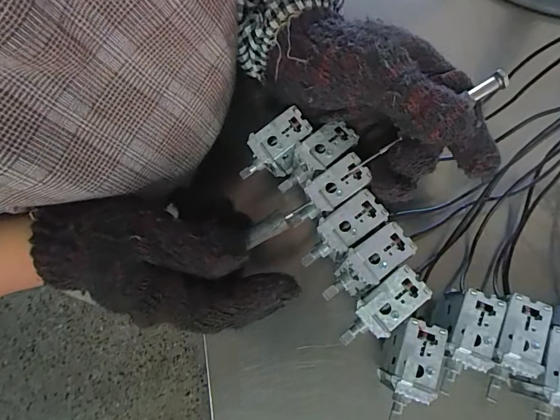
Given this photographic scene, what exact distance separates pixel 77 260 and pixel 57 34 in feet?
0.37

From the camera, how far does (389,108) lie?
210 mm

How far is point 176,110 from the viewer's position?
231 millimetres

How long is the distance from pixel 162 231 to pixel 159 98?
76 mm

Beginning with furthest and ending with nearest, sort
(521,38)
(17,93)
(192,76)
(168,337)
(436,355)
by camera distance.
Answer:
(168,337) > (521,38) > (192,76) > (436,355) > (17,93)

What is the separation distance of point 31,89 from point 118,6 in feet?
0.19

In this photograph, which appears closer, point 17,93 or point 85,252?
point 17,93

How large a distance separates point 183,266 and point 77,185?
69 millimetres

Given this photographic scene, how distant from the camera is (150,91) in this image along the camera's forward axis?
221 mm

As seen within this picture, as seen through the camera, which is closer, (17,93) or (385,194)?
(17,93)

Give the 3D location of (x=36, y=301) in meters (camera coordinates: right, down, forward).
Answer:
(-0.730, 0.274, 1.206)

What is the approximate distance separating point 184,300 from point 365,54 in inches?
6.30

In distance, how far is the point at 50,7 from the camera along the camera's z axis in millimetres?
166

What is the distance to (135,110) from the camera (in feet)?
0.72

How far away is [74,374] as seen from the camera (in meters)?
1.16

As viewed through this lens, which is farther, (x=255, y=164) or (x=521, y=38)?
(x=521, y=38)

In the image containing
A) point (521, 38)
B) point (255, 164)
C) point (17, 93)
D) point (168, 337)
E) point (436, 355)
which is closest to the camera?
point (17, 93)

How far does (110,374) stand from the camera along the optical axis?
1158 millimetres

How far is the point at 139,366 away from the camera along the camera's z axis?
1.17 metres

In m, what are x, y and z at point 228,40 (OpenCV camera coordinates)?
(-0.030, -0.102, 0.237)

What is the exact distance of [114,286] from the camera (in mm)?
208

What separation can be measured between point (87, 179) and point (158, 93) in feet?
0.20

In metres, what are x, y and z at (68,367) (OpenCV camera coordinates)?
(-0.612, 0.457, 1.164)
